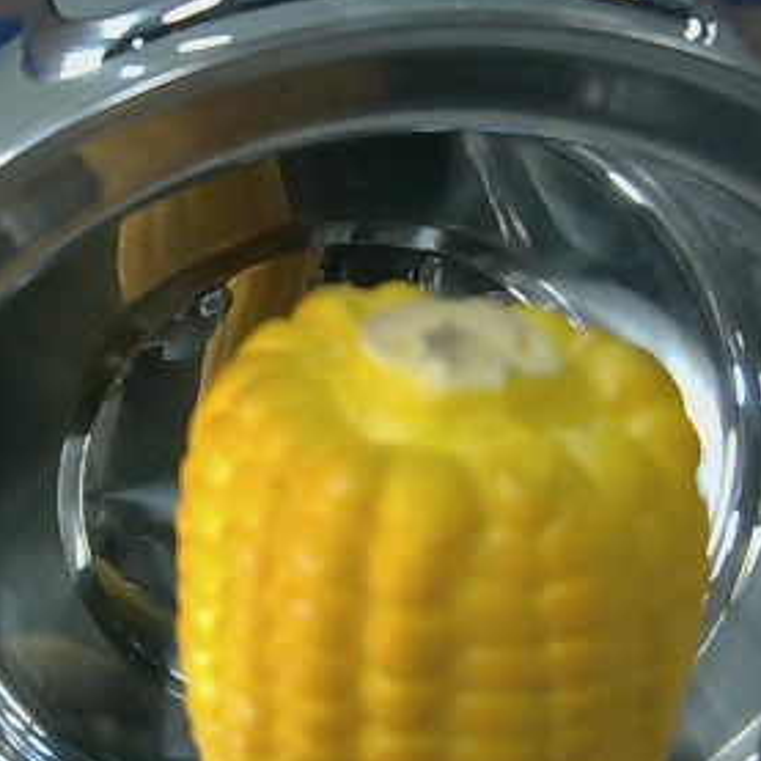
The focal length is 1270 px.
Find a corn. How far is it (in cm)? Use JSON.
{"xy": [440, 523], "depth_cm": 10.2}
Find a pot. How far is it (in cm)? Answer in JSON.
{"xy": [372, 78], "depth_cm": 17.9}
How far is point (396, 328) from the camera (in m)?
0.113
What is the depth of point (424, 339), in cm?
11.1
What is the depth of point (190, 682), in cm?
12.3
